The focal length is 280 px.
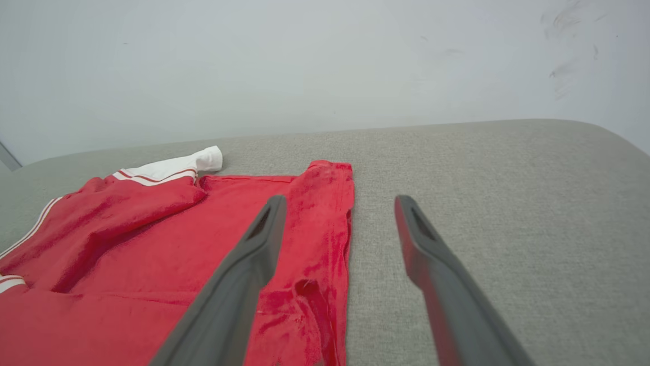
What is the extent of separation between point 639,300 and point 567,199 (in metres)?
0.105

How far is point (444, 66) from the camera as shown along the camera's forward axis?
0.511m

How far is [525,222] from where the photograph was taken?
0.232 metres

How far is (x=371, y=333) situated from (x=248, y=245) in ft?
0.454

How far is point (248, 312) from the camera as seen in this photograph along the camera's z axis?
70 mm

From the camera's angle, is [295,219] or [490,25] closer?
[295,219]

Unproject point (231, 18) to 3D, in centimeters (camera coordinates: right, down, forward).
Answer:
(-17.6, -31.0, 52.3)

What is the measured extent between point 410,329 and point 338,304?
0.050 meters

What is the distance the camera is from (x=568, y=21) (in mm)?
436

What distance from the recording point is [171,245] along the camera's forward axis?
0.879 ft

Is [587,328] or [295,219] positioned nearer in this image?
[587,328]

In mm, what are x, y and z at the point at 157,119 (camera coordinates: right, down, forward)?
(-408, -156, 682)

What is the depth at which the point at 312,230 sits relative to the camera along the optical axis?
0.253 m

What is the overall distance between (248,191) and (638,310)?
348mm

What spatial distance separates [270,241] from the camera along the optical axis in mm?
85

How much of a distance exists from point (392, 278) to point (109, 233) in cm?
27.4

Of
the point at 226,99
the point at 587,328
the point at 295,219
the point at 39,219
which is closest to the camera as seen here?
the point at 587,328

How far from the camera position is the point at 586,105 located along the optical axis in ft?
1.653

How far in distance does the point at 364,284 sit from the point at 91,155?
0.591 metres

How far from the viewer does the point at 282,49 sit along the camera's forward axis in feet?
1.778

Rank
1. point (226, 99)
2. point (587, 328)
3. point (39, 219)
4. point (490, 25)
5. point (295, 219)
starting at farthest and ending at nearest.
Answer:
point (226, 99) > point (490, 25) > point (39, 219) > point (295, 219) > point (587, 328)

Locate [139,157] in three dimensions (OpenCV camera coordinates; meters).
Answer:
(-0.317, -0.043, 0.477)

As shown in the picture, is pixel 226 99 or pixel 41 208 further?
pixel 226 99
